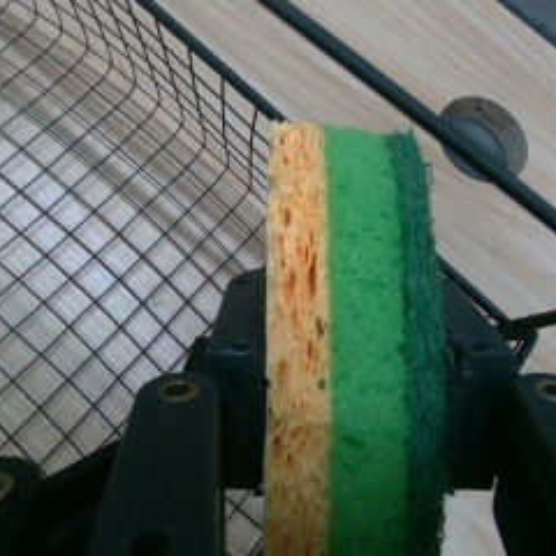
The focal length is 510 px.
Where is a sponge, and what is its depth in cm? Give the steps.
Pixel: (355, 483)
Edge pixels: (267, 338), (443, 338)
Span in pixels = 443 - 267 = 176 px
Actual span ≈ 2.6 cm
Depth = focal length · actual span / span in pixels = 510 · 2.6 / 176 = 7.5 cm
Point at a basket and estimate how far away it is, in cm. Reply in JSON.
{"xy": [22, 269], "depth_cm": 18.7}
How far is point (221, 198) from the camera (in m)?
0.211
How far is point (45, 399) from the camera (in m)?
0.176
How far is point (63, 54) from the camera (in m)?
0.217
